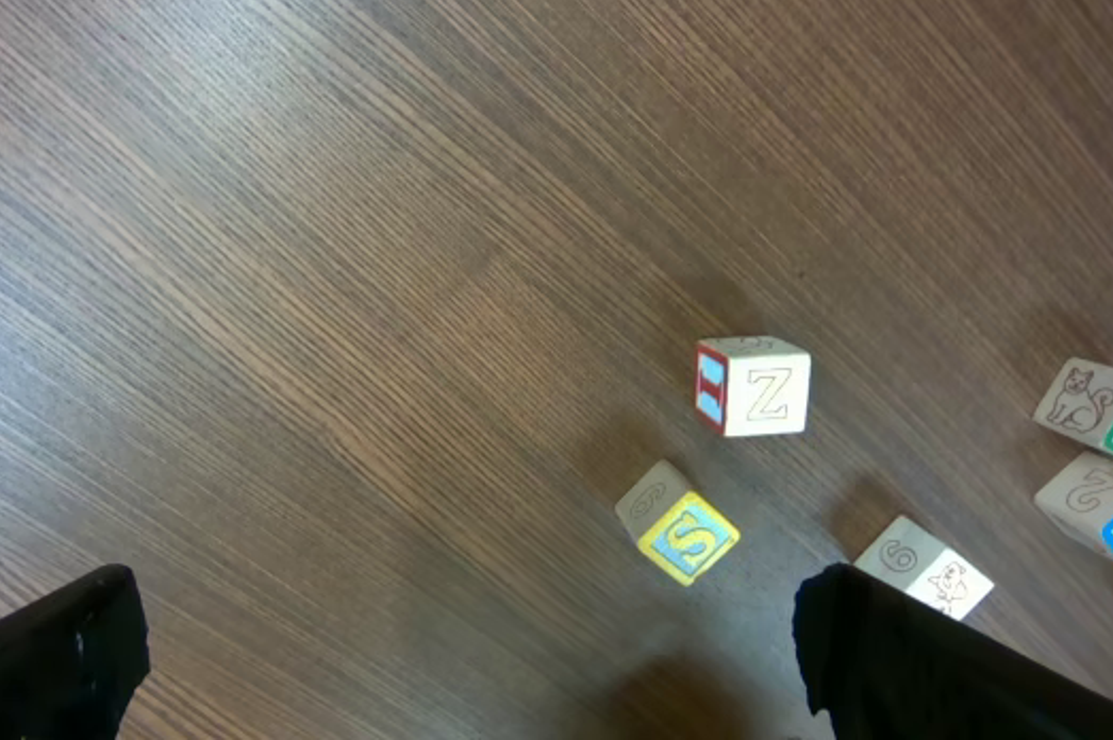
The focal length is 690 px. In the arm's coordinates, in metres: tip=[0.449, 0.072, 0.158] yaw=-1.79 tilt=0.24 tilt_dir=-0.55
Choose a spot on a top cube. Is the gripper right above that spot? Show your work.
Top cube: at (1103, 400)
Going straight down, the gripper lands at: (445, 347)
Error right in the image ≈ 0.254 m
Error up in the image ≈ -0.018 m
Image right, in the arm's axes = (cos(yaw), sin(yaw)) = (cos(-1.79), sin(-1.79)) = (-0.217, -0.976)
Image up, in the arm's axes = (-sin(yaw), cos(yaw)) = (0.976, -0.217)
Move = error right × image right + error up × image up = 0.254 × (-0.217, -0.976) + (-0.018) × (0.976, -0.217) = (-0.073, -0.244) m
Target = tip + move = (0.449, 0.072) + (-0.073, -0.244) = (0.376, -0.172) m
Distance to move = √((-0.073)² + (-0.244)²) = 0.255 m
Lined up (within 0.02 m)? 0.255 ≥ 0.02, so no
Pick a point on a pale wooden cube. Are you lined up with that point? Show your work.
Pale wooden cube: at (909, 558)
Going straight down, the gripper lands at: (445, 347)
Error right in the image ≈ 0.186 m
Error up in the image ≈ -0.085 m
Image right, in the arm's axes = (cos(yaw), sin(yaw)) = (cos(-1.79), sin(-1.79)) = (-0.217, -0.976)
Image up, in the arm's axes = (-sin(yaw), cos(yaw)) = (0.976, -0.217)
Move = error right × image right + error up × image up = 0.186 × (-0.217, -0.976) + (-0.085) × (0.976, -0.217) = (-0.123, -0.163) m
Target = tip + move = (0.449, 0.072) + (-0.123, -0.163) = (0.326, -0.091) m
Distance to move = √((-0.123)² + (-0.163)²) = 0.204 m
Lined up (within 0.02 m)? 0.204 ≥ 0.02, so no
